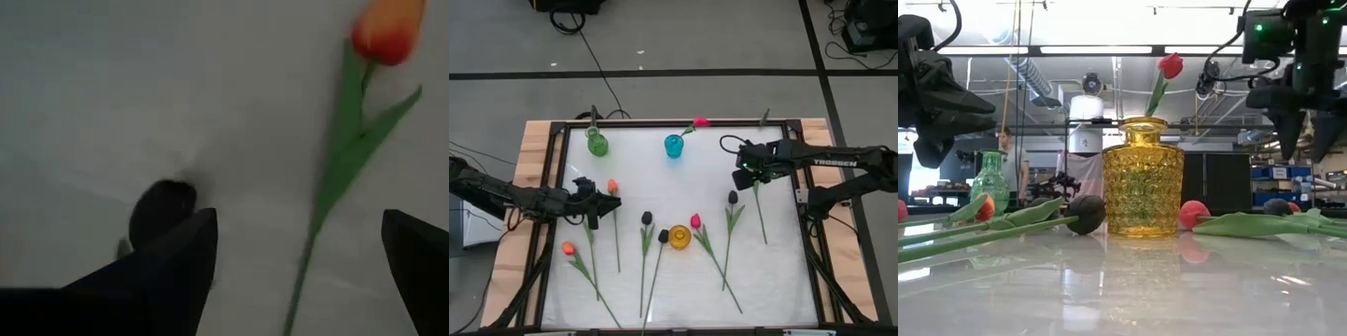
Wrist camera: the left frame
**Determine how far the end effector tips are from the black bud seen at (x=163, y=209). Measure in inches.**
Approx. 3.9 inches

**Determine how far the end effector tips are from the orange tulip seen at (x=389, y=21). Measure in inches.**
Approx. 4.8 inches

